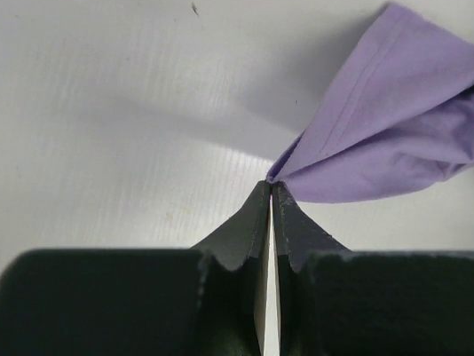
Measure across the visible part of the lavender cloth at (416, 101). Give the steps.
Physical span ≈ 12.8 cm
Edge pixels: (412, 191), (420, 17)
Apparent span = sqrt((420 - 412)^2 + (191 - 17)^2) = 174 px
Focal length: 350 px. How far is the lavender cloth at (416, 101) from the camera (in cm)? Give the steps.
Depth = focal length * physical span / apparent span = 350 * 12.8 / 174 = 25.7 cm
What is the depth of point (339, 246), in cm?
8.2
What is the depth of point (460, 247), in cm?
30.3
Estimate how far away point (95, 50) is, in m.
0.20
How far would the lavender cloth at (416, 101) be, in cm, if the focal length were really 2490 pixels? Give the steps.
Depth = focal length * physical span / apparent span = 2490 * 12.8 / 174 = 183.2 cm
